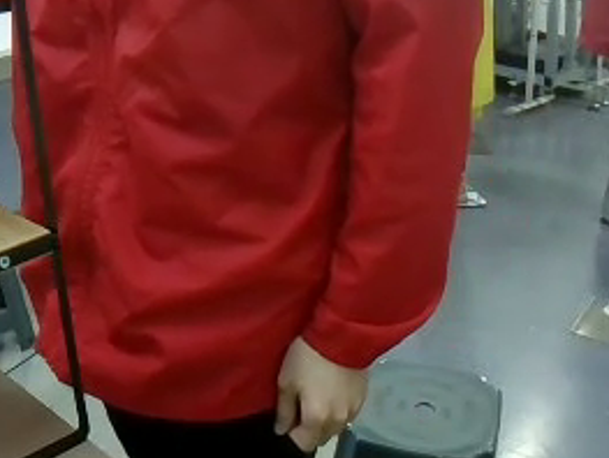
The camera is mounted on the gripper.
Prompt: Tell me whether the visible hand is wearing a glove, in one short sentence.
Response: No, the hand is bare.

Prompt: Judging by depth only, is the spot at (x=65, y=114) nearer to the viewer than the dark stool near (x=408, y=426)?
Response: yes

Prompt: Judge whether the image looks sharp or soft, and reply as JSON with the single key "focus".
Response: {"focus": "soft"}

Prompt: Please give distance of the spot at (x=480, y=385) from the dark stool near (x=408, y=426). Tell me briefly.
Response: Looks like 0.19 metres.

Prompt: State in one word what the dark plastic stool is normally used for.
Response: Sitting

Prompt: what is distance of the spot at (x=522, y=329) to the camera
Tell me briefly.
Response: About 2.39 metres.

